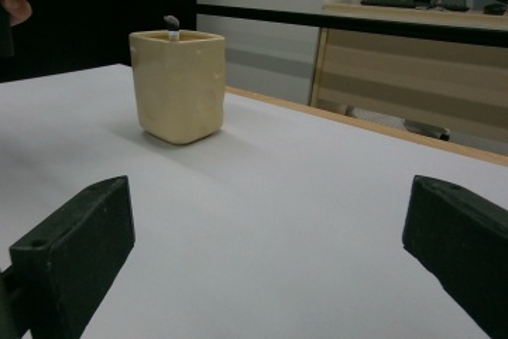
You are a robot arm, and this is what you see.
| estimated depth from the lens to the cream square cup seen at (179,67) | 29.3 centimeters. |
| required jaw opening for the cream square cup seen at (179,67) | 9.8 centimeters. |
